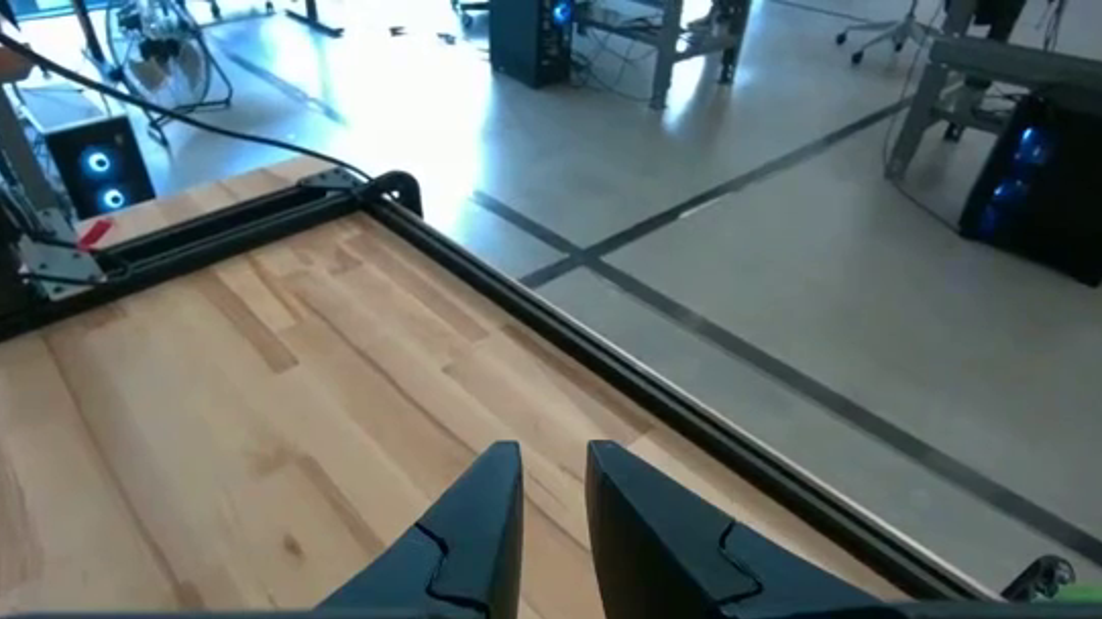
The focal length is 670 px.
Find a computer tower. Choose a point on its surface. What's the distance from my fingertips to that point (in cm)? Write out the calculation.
Where the fingertips would meet: at (566, 473), depth ≈ 10.9 cm
Computer tower: at (530, 41), depth ≈ 333.0 cm
Forward = object depth − fingertip depth = 333.0 − 10.9 = 322.1 cm
Right of the fingertips ≈ 13.6 cm
Down from the fingertips ≈ -162.1 cm
Straight-line distance = √(forward² + right² + down²) = √(322.1² + 13.6² + (-162.1)²) = 360.8 cm
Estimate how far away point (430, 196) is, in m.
2.58
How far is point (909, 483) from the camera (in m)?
1.52
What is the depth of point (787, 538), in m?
0.44
